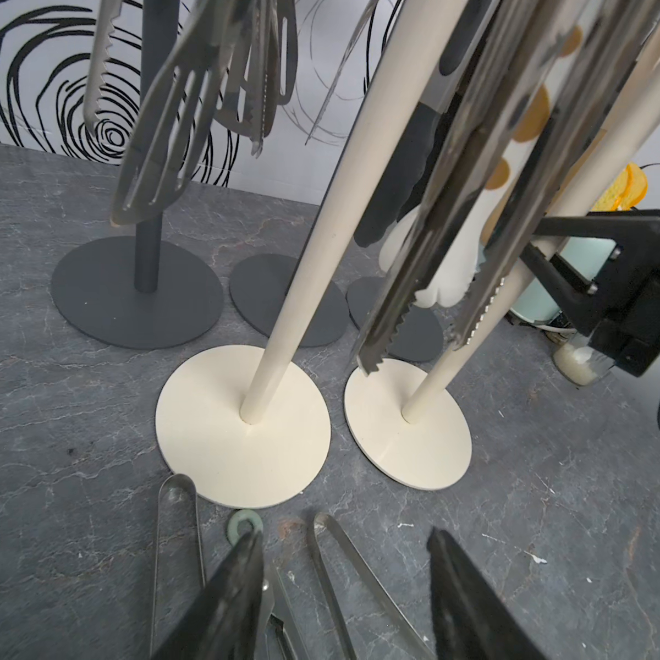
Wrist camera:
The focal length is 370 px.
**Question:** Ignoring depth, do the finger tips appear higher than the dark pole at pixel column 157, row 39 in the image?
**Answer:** No.

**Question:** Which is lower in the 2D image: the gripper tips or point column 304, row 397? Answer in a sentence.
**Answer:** The gripper tips are lower in the 2D image.

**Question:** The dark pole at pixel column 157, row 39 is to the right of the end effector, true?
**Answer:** No

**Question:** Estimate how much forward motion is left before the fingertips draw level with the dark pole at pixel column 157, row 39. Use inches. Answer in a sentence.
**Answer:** Counting only the direction the gripper points, the dark pole at pixel column 157, row 39 is ahead of the jaw tips by 8.0 in.

